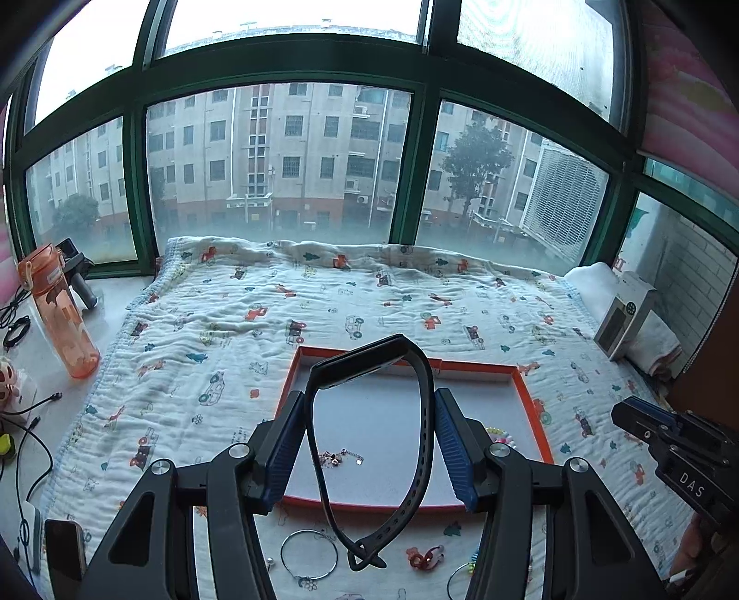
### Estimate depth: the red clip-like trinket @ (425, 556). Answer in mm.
180 millimetres

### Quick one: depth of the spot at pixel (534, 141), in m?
0.487 metres

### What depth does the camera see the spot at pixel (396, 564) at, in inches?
7.1 inches

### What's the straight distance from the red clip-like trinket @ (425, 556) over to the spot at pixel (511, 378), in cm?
27.8 centimetres

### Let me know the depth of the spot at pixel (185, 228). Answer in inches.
20.9 inches

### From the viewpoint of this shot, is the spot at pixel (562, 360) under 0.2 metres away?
No

